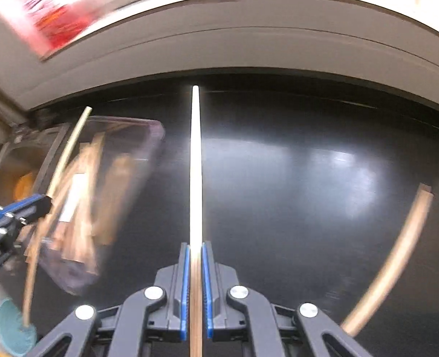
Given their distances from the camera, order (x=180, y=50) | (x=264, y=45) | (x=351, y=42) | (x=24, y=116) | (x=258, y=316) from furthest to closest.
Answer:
(x=24, y=116) > (x=180, y=50) > (x=264, y=45) > (x=351, y=42) > (x=258, y=316)

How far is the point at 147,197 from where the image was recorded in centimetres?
30.8

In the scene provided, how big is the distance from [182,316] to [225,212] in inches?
8.23

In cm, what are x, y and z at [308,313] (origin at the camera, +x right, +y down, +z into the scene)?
(3.2, 4.5, 6.2)

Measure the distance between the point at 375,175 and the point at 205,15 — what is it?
0.316 m

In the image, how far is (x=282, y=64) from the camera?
30.5 centimetres

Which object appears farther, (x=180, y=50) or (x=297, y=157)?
(x=180, y=50)

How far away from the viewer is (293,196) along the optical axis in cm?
26.3

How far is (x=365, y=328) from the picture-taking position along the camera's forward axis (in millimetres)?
170

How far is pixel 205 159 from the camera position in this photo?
0.314 meters

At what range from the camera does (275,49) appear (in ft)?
0.929

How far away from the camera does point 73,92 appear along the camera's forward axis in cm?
45.7

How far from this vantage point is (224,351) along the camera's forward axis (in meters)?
0.196

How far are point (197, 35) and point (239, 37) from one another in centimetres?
6.3

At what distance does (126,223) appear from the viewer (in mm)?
296

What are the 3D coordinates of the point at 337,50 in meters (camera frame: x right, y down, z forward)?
(0.172, -0.183, 0.247)

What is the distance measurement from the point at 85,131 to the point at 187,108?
8.11 inches

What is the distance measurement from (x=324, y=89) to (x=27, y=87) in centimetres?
75.4

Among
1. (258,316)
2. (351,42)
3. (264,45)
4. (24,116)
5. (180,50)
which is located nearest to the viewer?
(258,316)

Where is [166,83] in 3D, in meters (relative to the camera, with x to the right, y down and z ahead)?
(-0.096, -0.178, 0.382)

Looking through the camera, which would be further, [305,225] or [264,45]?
[264,45]

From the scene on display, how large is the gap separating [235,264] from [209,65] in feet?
1.007
